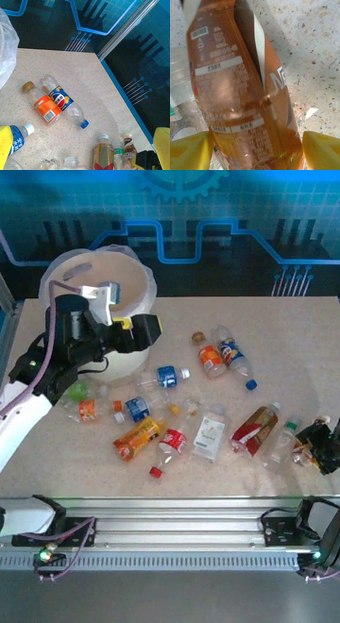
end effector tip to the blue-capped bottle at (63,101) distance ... 40.7 centimeters.
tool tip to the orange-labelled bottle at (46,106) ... 37.0 centimeters.
